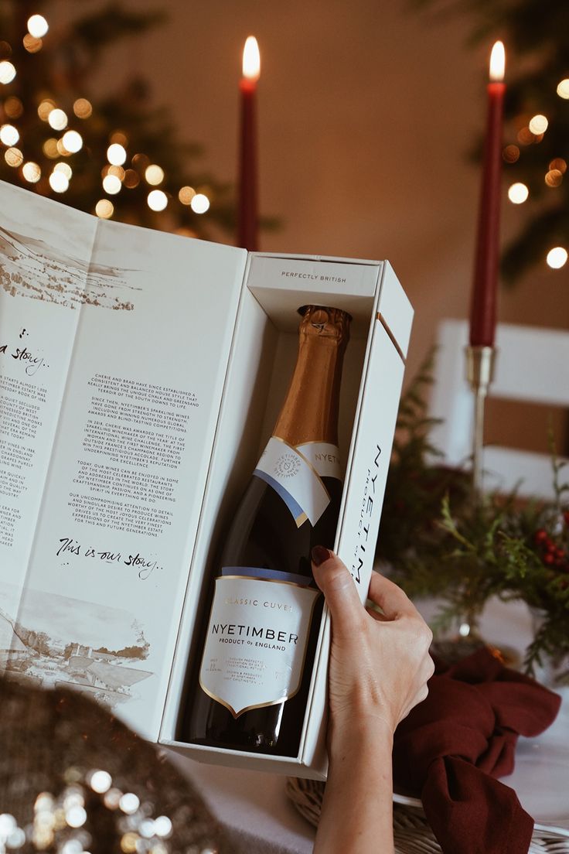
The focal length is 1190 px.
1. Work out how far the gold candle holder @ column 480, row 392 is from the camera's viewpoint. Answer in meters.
1.032
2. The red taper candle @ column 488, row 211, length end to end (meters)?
0.259
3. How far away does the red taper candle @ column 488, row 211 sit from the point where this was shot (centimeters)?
101.3
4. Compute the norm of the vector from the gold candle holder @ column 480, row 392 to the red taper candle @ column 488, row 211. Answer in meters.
0.155
